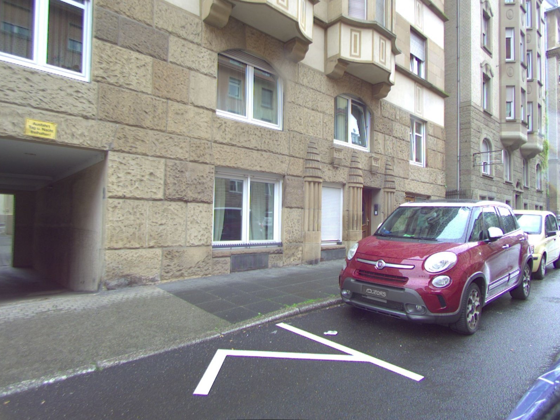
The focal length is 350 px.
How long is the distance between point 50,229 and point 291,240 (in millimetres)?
6867

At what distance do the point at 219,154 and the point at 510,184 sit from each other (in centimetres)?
1960

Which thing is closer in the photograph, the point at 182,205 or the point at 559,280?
the point at 182,205

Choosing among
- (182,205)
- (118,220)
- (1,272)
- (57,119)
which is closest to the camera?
(57,119)

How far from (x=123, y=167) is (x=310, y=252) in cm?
488

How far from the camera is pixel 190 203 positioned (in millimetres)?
6808

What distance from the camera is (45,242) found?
1040 centimetres

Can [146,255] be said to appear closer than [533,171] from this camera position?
Yes

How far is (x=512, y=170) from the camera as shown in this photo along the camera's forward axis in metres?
21.2

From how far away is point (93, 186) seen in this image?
6477 millimetres

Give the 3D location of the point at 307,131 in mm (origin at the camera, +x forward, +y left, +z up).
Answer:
(9035, -704, 1968)

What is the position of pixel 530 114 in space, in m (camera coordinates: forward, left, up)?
(20.67, -14.64, 5.37)

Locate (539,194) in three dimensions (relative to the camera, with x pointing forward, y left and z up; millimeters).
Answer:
(24924, -18203, 1044)

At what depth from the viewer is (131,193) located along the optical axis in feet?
19.7

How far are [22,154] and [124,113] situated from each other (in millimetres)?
2405

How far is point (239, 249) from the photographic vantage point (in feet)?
24.9

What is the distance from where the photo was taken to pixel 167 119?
6488 mm

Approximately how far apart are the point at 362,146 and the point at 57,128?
8370 millimetres

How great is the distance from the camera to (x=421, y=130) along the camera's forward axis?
1410cm

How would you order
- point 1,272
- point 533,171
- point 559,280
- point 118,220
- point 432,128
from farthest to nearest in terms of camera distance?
point 533,171 → point 432,128 → point 1,272 → point 559,280 → point 118,220

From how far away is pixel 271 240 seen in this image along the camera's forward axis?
840 centimetres

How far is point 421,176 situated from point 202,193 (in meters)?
9.35
